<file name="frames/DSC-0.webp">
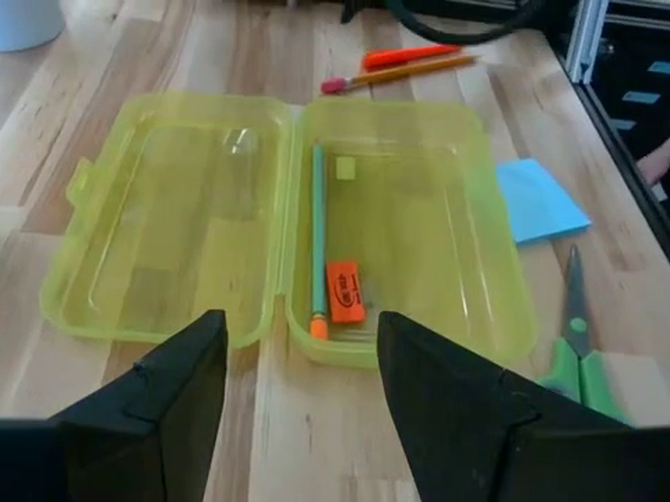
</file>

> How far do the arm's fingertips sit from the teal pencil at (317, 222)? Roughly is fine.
Approximately 22 centimetres
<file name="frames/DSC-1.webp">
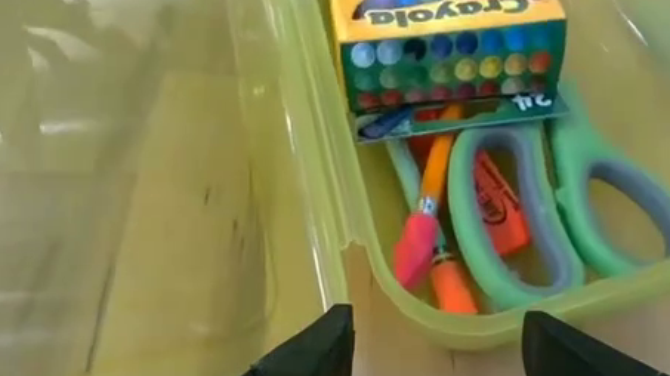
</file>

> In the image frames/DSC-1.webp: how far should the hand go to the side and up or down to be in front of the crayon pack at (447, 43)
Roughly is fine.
Right 0 centimetres; up 7 centimetres
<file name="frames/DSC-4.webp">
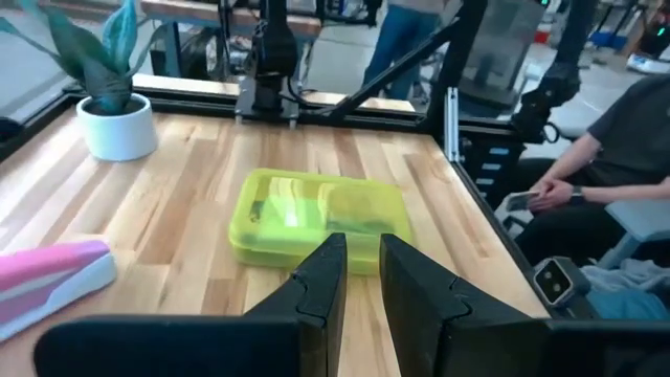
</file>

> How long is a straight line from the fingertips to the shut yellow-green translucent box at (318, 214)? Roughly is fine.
Approximately 32 centimetres
